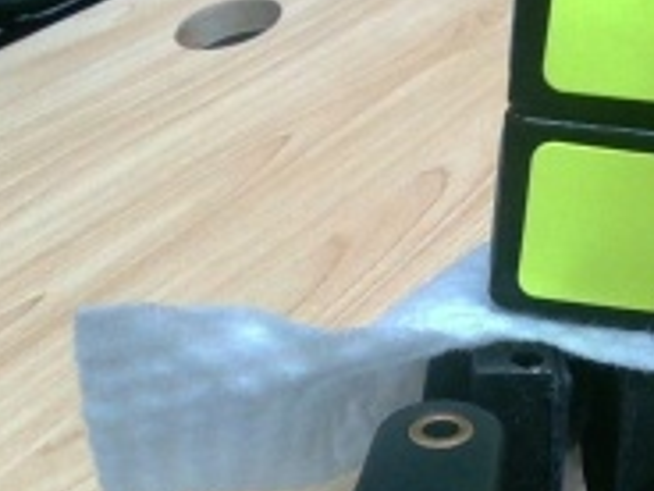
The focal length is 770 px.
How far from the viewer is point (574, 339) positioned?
2.92 inches

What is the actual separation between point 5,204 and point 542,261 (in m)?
0.27

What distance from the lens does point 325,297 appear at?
0.23 m

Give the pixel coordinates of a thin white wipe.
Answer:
(254, 382)

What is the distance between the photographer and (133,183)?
0.29m

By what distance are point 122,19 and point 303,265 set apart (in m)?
0.22

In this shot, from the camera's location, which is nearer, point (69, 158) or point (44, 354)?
point (44, 354)

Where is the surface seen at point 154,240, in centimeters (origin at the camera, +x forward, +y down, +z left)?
(26.6, -0.1, 5.4)

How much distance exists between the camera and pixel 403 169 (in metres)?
0.26

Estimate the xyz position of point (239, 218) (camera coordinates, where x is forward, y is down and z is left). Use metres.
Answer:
(0.262, -0.008, 0.027)

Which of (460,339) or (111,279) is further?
(111,279)

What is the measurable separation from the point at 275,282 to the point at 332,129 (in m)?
0.08

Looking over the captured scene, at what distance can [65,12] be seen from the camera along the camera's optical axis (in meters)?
1.04

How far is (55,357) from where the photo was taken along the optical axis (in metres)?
0.24

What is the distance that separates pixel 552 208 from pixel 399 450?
0.03m

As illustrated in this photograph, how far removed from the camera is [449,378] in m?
0.09

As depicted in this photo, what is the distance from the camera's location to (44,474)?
0.20m

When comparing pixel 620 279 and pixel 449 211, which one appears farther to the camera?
pixel 449 211
